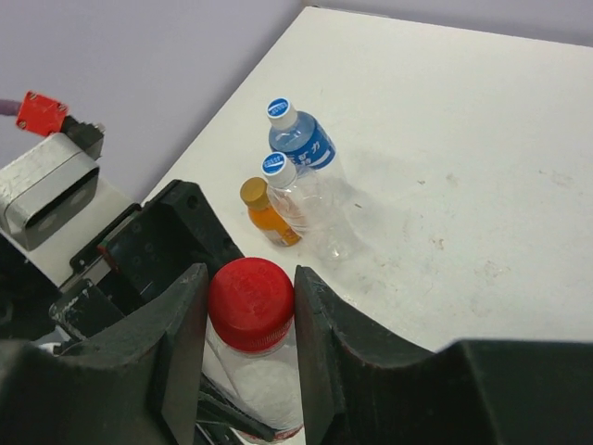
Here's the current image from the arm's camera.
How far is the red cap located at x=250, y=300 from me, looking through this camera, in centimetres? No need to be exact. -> The red cap located at x=250, y=300 appears at a camera distance of 13 centimetres.
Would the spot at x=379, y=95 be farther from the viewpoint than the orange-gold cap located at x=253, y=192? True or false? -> true
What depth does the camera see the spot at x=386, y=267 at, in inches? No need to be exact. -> The distance from the camera to the spot at x=386, y=267 is 21 inches.
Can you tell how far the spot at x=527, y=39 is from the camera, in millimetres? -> In camera coordinates, the spot at x=527, y=39 has a depth of 626 millimetres.
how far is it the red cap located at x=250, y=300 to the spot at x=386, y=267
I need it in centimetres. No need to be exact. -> In the real scene, the red cap located at x=250, y=300 and the spot at x=386, y=267 are separated by 43 centimetres, point to point.
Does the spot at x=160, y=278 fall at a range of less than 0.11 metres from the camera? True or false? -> false
